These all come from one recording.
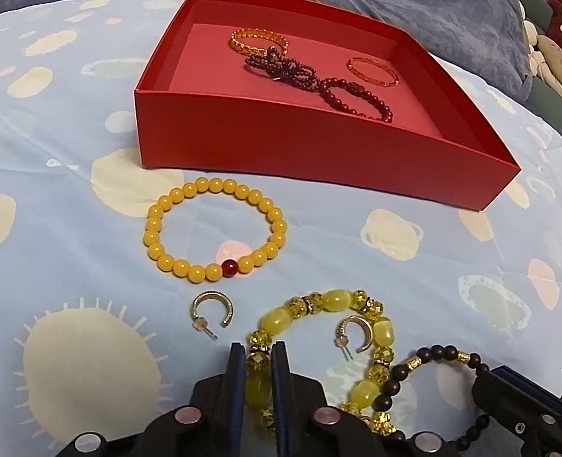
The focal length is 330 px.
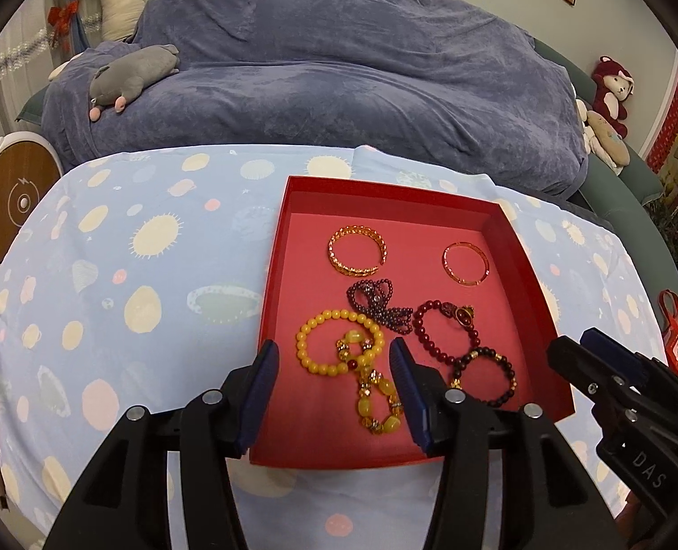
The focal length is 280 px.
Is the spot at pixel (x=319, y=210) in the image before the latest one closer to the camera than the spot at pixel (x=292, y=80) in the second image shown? yes
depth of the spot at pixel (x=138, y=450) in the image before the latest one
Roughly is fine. approx. 0.05 meters
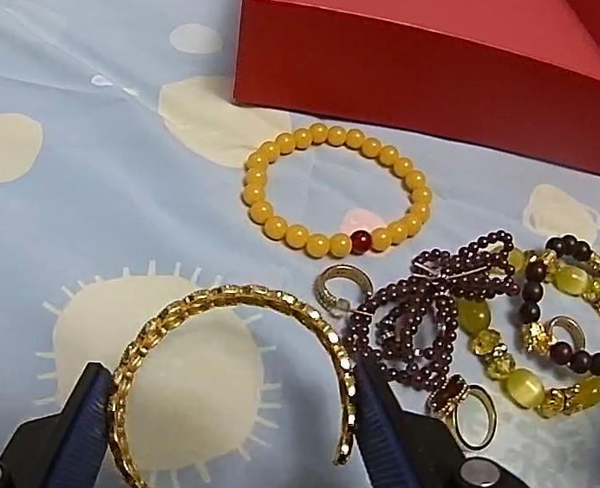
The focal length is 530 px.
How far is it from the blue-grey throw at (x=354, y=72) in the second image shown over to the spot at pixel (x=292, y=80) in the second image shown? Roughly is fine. approx. 0.24 meters
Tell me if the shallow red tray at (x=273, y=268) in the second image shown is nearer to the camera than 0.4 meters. yes
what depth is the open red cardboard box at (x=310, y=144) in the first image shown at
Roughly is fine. approx. 0.16 meters
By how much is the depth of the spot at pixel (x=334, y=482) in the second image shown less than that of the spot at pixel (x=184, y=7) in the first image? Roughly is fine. 0.07 meters
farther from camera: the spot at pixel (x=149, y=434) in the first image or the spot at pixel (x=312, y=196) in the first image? the spot at pixel (x=312, y=196) in the first image
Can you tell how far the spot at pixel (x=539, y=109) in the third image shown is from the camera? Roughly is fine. approx. 0.20 meters
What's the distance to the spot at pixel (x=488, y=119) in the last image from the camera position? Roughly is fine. approx. 0.20 meters
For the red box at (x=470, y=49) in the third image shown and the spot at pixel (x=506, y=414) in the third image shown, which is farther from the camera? the red box at (x=470, y=49) in the third image shown
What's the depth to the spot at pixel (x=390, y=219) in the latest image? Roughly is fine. approx. 0.19 meters
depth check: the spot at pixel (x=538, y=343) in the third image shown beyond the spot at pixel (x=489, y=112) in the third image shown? no
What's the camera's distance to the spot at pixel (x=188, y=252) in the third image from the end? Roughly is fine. approx. 0.14 meters
